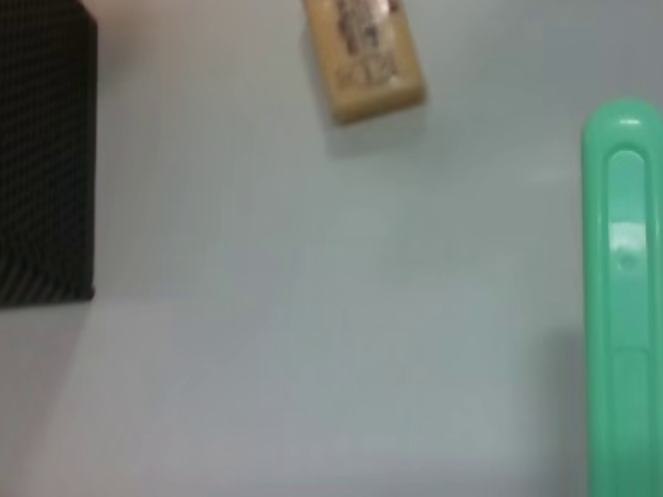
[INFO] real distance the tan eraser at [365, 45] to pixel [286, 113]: 2.6 cm
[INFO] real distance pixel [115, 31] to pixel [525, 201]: 10.9 cm
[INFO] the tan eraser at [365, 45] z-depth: 23.6 cm
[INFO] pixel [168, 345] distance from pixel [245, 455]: 3.1 cm
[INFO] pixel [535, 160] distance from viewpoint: 23.7 cm
